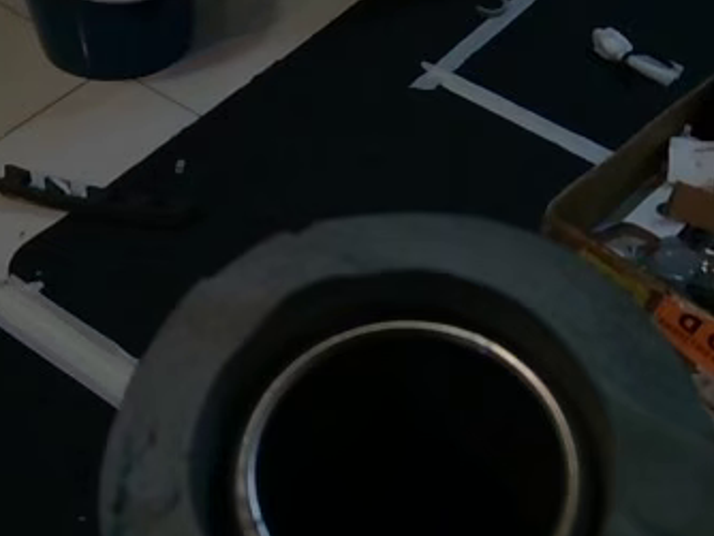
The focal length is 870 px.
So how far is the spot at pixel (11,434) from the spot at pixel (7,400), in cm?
4.2 cm
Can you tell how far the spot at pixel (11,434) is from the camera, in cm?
86.2 cm
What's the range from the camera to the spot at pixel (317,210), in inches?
42.8 in
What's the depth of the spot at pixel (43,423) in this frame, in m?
0.871 m
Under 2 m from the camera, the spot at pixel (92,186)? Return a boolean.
True
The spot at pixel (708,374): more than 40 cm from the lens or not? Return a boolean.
True
